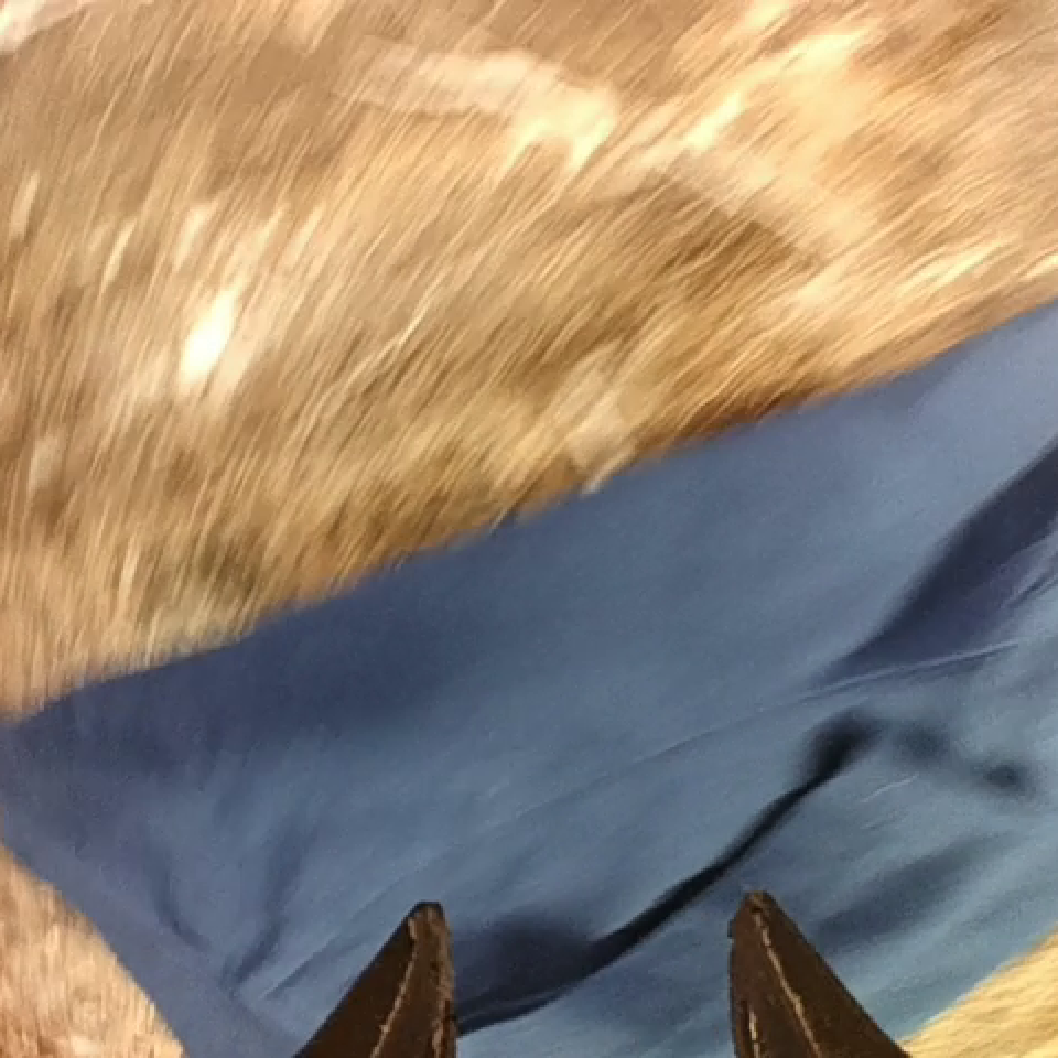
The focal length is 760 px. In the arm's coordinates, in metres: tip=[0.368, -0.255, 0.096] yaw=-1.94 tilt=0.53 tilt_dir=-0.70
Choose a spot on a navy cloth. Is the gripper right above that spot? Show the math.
Navy cloth: pixel (774, 662)
Spot straight below the gripper: (529, 791)
Error right in the picture ≈ 0.063 m
Error up in the picture ≈ 0.028 m
Picture right, in the arm's axes = (cos(yaw), sin(yaw)) = (cos(-1.94), sin(-1.94)) = (-0.361, -0.933)
Picture up, in the arm's axes = (-sin(yaw), cos(yaw)) = (0.933, -0.361)
Move = error right × picture right + error up × picture up = 0.063 × (-0.361, -0.933) + 0.028 × (0.933, -0.361) = (0.003, -0.069) m
Target = tip + move = (0.368, -0.255) + (0.003, -0.069) = (0.371, -0.324) m
Length of the move = √(0.003² + (-0.069)²) = 0.069 m
Lined up (within 0.02 m)? 0.069 ≥ 0.02, so no
